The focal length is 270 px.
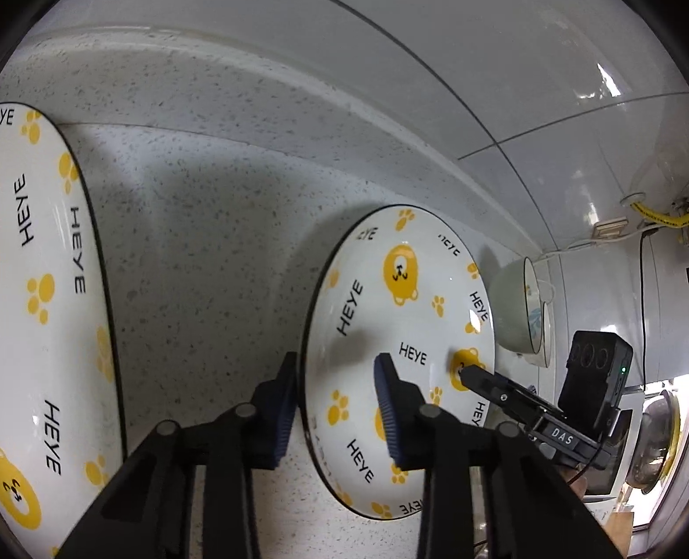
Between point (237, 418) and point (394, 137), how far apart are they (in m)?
0.154

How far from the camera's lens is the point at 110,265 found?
0.079 meters

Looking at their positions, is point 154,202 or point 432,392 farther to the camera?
point 432,392

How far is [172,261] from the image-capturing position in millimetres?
99

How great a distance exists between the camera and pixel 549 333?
15.11 inches

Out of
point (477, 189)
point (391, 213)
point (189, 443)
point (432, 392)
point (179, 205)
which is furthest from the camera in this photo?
point (477, 189)

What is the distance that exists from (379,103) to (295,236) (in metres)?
0.084

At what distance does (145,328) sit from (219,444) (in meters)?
0.059

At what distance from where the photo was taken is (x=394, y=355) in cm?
16.5

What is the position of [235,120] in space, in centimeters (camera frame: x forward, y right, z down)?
(10.8, -5.3, -7.8)

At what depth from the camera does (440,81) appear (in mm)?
100

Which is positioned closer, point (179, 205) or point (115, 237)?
point (115, 237)

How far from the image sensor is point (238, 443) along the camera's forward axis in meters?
0.061

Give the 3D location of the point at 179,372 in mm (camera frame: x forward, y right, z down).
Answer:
(92, -68, 38)

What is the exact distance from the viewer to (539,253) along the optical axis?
0.496 meters

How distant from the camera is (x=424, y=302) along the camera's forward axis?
191 mm

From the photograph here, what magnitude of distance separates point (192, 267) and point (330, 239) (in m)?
0.080

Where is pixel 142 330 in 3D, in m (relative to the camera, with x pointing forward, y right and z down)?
(0.085, -0.081, 0.020)

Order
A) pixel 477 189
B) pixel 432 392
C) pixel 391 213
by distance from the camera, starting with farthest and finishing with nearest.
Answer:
pixel 477 189 > pixel 432 392 > pixel 391 213

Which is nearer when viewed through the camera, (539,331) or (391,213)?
(391,213)

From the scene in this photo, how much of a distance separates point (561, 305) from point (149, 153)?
2.512 feet

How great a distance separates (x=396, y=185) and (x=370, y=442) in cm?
17.8

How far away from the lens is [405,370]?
0.171 m
